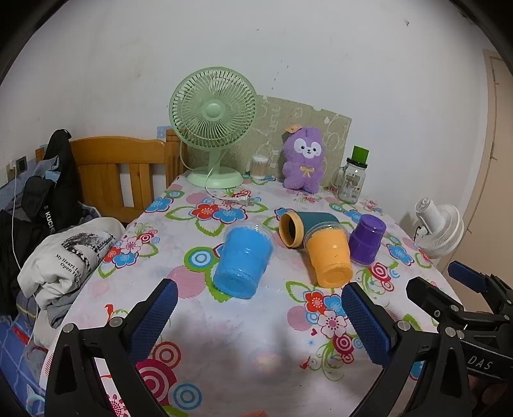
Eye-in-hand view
**Question:** If the cotton-swab jar and the wooden bedframe swapped places, would the cotton-swab jar end up farther right in the picture?
**Answer:** No.

**Question:** To bring the camera into contact with one of the orange cup near x=332, y=255 or the purple plush toy, which needs more travel?
**Answer:** The purple plush toy.

**Question:** If the camera pans right, does the wooden bedframe leave the frame earlier or later than whatever is at the centre right now?
**Answer:** Earlier.

**Question:** If I tell someone to run a cable straight from the camera to one object, which needs more cable, the green desk fan or the orange cup near x=332, y=255?
**Answer:** The green desk fan.

